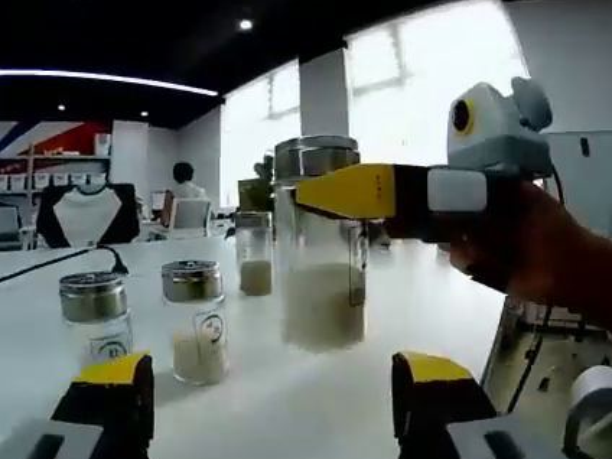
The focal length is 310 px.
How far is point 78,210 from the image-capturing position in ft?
3.237

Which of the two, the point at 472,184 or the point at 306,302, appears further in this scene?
the point at 306,302

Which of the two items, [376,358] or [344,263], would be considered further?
[376,358]

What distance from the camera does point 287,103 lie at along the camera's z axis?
335.2cm

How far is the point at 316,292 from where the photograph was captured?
16.0 centimetres

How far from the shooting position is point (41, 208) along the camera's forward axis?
89.3 cm

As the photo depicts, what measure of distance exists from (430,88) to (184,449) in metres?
2.689

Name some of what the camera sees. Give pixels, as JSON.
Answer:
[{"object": "tall glass seasoning bottle", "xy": [319, 240]}, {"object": "black cable", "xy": [23, 272]}]

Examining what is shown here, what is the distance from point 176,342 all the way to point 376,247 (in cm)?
82.9

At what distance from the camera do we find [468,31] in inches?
72.99

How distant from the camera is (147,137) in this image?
466.7cm

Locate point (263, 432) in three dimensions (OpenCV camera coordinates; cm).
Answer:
(-2.2, 11.9, 14.8)

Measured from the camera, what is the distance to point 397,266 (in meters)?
0.656

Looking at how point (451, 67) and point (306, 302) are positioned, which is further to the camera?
point (451, 67)

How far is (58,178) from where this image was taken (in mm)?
3459

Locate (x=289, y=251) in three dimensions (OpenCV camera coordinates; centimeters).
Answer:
(-0.9, 1.2, 16.5)

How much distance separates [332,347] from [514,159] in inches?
6.19

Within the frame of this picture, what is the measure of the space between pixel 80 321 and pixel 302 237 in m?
0.137
